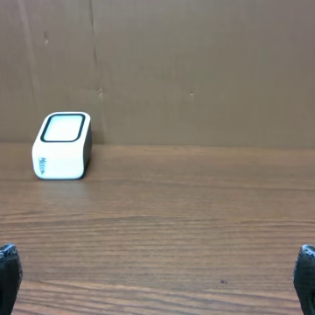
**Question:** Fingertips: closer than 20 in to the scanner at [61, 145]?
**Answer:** Yes

